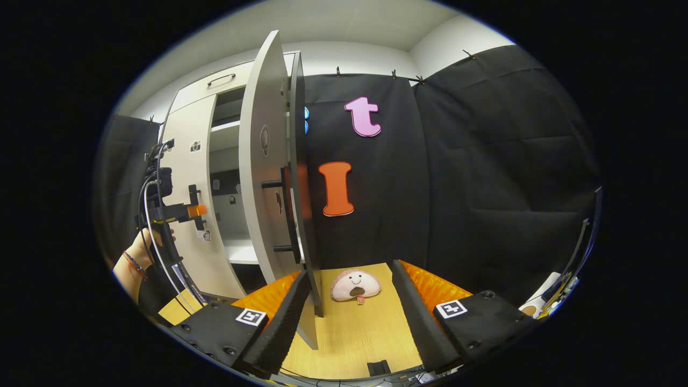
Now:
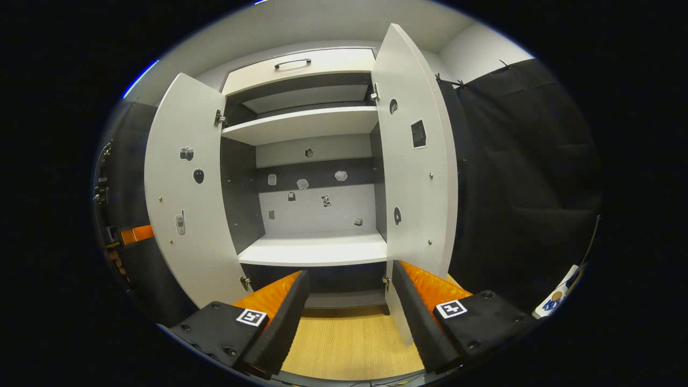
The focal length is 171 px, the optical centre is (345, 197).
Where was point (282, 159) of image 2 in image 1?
[224, 165]
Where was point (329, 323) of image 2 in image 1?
hidden
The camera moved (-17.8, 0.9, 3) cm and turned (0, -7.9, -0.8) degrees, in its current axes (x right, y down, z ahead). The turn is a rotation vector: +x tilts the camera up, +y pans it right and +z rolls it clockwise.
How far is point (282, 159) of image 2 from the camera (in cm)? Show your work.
Match in image 1: (224, 165)
Lens distortion: too large to triangulate
Depth ~ 61.9 cm
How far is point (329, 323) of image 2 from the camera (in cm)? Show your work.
Match in image 1: hidden, so can't triangulate
Depth ~ 45.1 cm
